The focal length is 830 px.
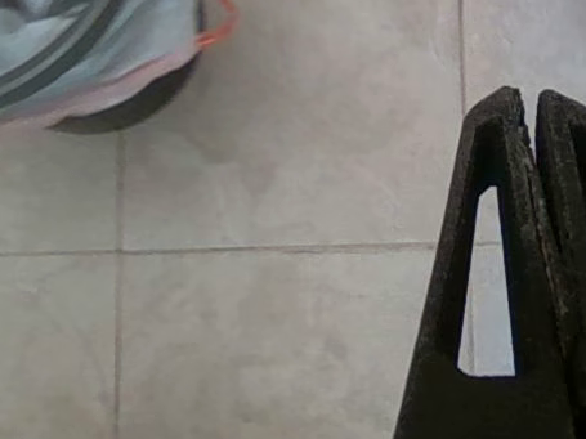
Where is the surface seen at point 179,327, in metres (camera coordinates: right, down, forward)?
(-0.092, 0.090, 0.742)

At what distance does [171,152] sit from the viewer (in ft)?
2.44

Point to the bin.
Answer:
(135,101)

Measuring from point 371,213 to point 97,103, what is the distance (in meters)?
0.27

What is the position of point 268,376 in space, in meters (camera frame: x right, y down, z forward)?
(-0.018, 0.132, 0.733)

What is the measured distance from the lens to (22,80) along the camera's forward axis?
48.2 cm

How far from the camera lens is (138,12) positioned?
19.73 inches

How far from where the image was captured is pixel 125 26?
1.638 ft

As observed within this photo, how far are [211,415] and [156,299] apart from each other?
0.355 feet

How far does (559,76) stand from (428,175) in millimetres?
148

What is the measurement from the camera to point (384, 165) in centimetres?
72.0

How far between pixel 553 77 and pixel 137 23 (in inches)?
14.73

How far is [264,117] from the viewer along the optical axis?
2.404 feet

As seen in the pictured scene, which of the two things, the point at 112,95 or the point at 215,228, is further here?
the point at 215,228

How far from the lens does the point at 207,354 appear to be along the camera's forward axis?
2.424 ft

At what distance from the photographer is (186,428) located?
2.433ft

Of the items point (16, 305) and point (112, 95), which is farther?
point (16, 305)
